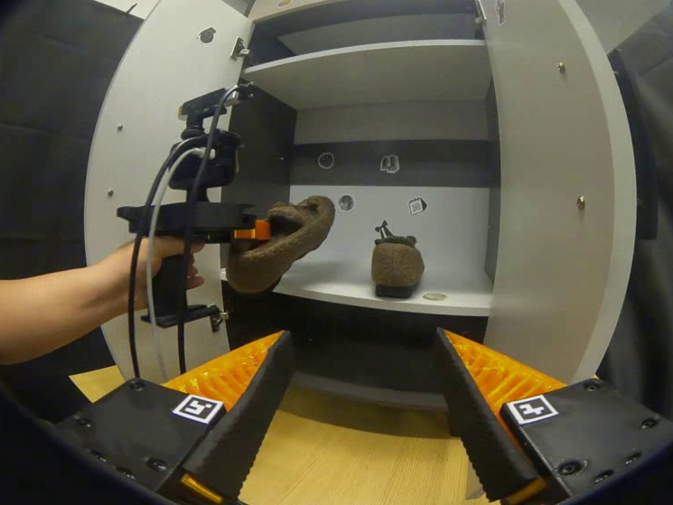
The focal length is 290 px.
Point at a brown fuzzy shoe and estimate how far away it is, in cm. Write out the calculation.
Position in the image: (397, 261)
Edge pixels: (371, 260), (422, 260)
Size in the image = 422 − 371 = 51 px
Actual size ≈ 7.5 cm
Depth = focal length × actual size / size in the image = 290 × 7.5 / 51 = 42.6 cm
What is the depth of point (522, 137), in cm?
23.9
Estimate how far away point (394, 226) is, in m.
0.65
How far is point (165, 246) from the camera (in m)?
0.21
